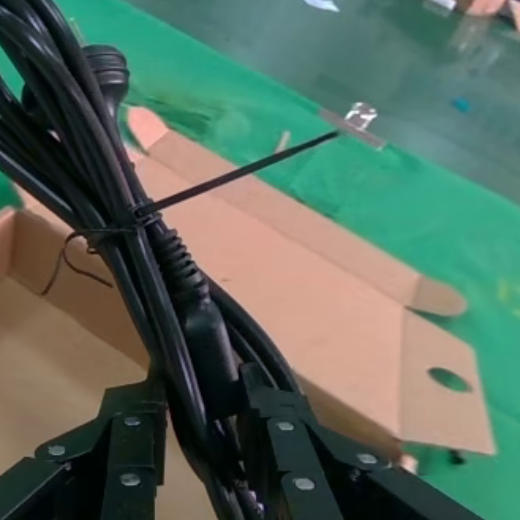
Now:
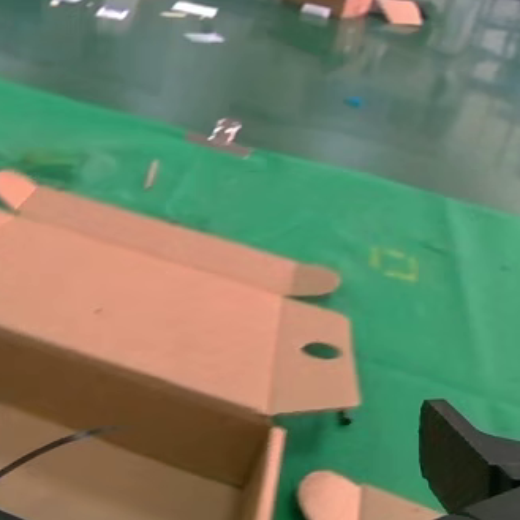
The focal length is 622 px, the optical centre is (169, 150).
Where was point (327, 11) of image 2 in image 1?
[453, 3]
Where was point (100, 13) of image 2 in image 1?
out of view
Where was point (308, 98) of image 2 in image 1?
[411, 90]
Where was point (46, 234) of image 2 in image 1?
[175, 183]
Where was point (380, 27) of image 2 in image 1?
[504, 32]
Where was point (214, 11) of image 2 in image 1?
out of view
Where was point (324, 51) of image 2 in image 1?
[437, 44]
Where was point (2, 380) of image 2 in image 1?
[126, 326]
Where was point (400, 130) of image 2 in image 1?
[500, 145]
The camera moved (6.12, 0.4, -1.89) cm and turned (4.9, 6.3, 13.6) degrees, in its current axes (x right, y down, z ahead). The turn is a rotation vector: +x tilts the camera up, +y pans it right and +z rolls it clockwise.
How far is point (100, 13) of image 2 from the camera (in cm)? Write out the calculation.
Match in image 1: out of view, so can't triangulate
Estimated depth ~ 362.7 cm
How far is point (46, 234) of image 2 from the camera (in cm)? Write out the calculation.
Match in image 1: (175, 183)
Lens distortion: small
With the camera's turn undone = (175, 183) rotated by (-4.9, -6.3, -13.6) degrees = (121, 242)
Shift in x = 121 - 46 = 75 px
Pixels from centre = 121 - 169 = -48 px
Depth = (focal length * move right - pixels from centre * move ahead) / shift = (622 * 6.12 - (-48) * (-1.89)) / 75 = (3806.64 - 90.72) / 75 = 3715.92 / 75 = 49.5 cm
